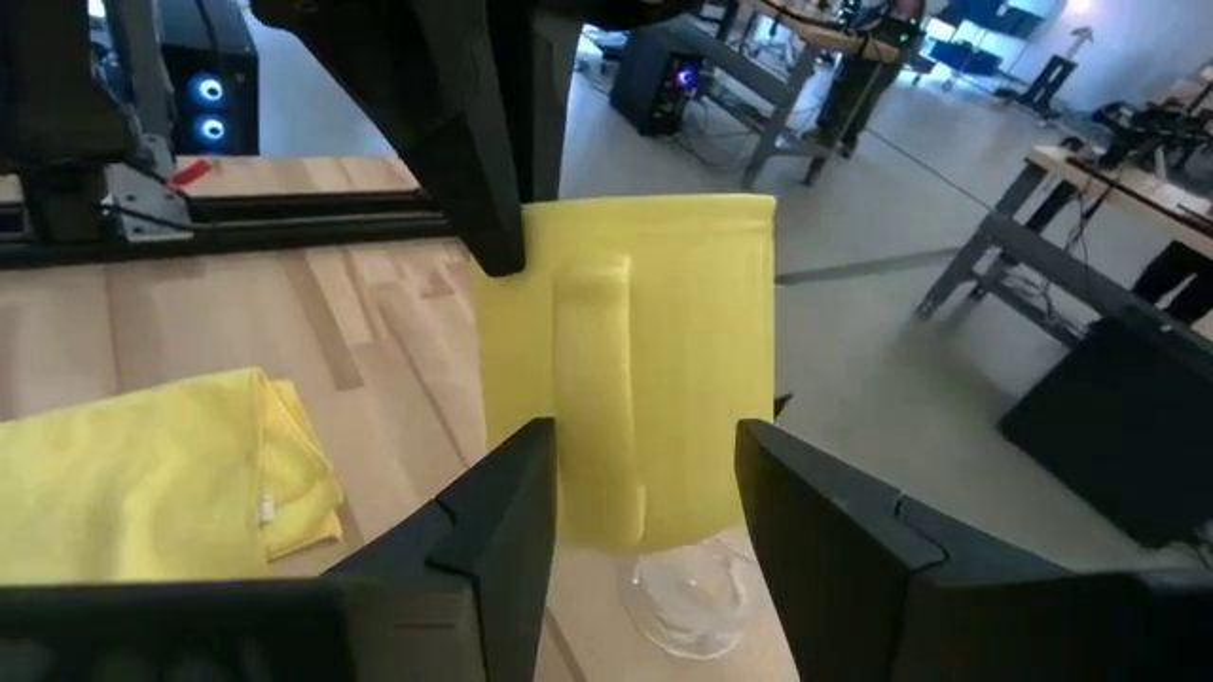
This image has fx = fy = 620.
Tell me the move, in the camera's own directions (left/right, up/down, forward/back), that brings the yellow mug @ 630,328 to where the yellow cloth @ 148,472 is. In m, please.
left: 0.306; down: 0.090; forward: 0.270
Is the width of the yellow mug shorter than 0.031 m?
Nope
